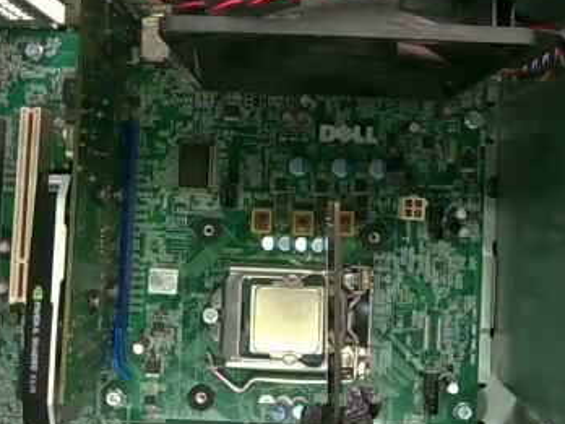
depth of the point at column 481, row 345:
11.9 inches
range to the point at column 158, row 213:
11.6 inches
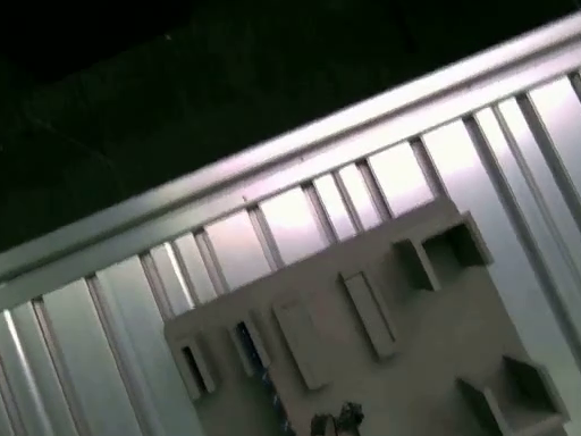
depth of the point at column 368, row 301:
11.0 inches
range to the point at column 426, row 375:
11.2 inches
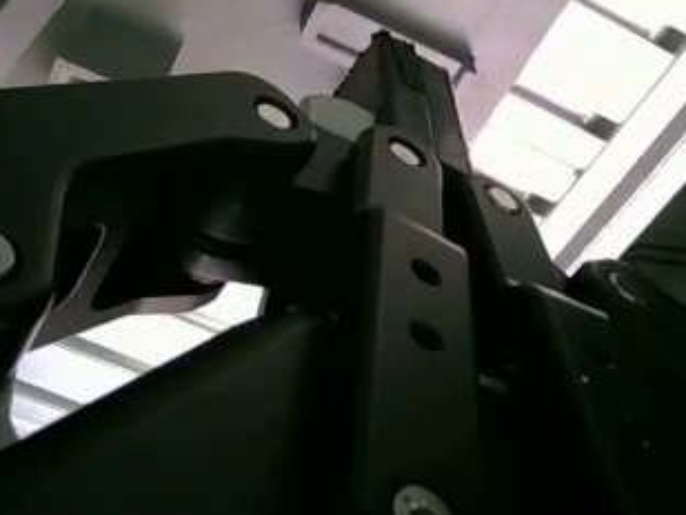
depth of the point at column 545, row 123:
12.4 inches
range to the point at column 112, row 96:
4.0 inches
